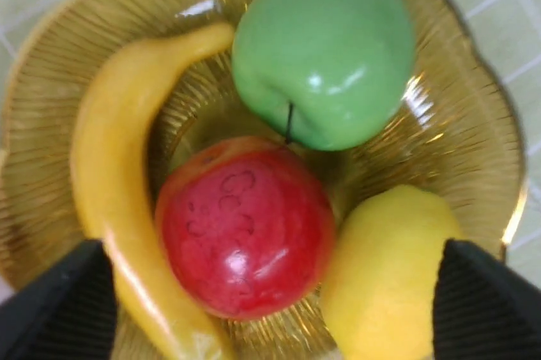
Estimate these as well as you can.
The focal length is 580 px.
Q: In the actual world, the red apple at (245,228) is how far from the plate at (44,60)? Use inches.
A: It's about 4.7in.
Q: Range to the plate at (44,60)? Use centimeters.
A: 25.8cm from the camera.
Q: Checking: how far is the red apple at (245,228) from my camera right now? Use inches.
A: Looks like 8.7in.
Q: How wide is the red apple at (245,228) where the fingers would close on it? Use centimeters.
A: 7.2cm or so.
